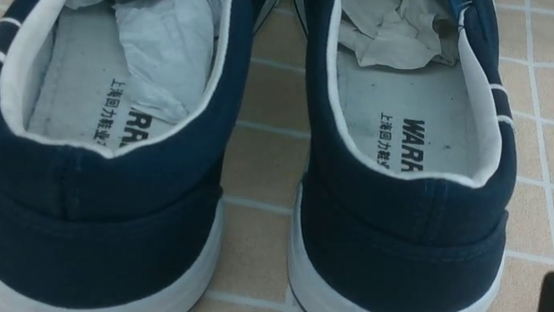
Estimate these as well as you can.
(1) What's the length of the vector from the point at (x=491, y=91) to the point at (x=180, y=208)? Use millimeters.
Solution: Approximately 102mm.
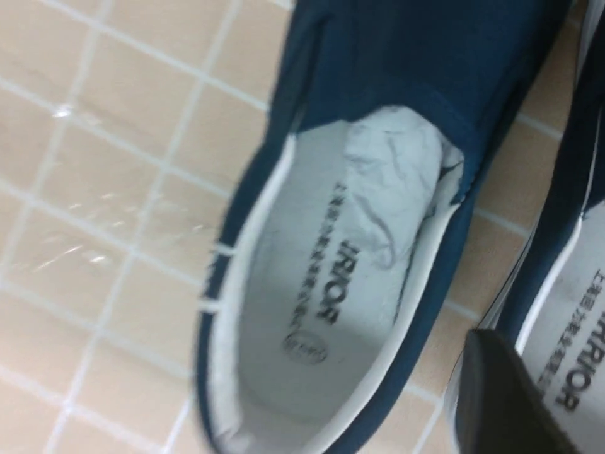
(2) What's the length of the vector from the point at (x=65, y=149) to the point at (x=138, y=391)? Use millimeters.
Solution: Approximately 109mm.
